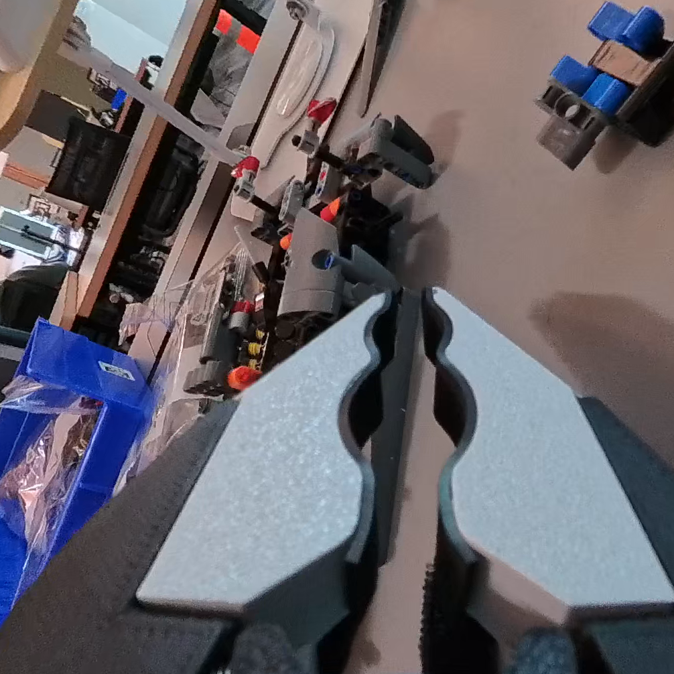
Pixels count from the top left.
Q1. I'd like to know the distance between the surface at column 184, row 508 and the larger grey build at column 323, row 250. Use centimetres. Number only.
A1. 13.5

Q2. If I drew a straight line from the surface at column 213, row 94 to the surface at column 43, row 312, how long would it be? Use centimetres. Number only.
A2. 244.3

Q3. Say whether the surface at column 184, row 508 sits closer to the lens than the larger grey build at column 323, row 250 does. Return a boolean.
A3. true

Q4. From where this photo was taken, how far away is the surface at column 352, row 622? Use centimetres. Number only.
A4. 18.2

Q5. Is it the case that the surface at column 43, row 312 is closer to the camera than the surface at column 169, row 625? Return a boolean.
A5. false

Q6. Depth ordering question: the surface at column 213, row 94 in front of the surface at column 311, row 331 relative to the camera? Return a boolean.
A6. false

Q7. Give me the range from the camera to the surface at column 208, row 3. Use centimetres. Number only.
A7. 167.4

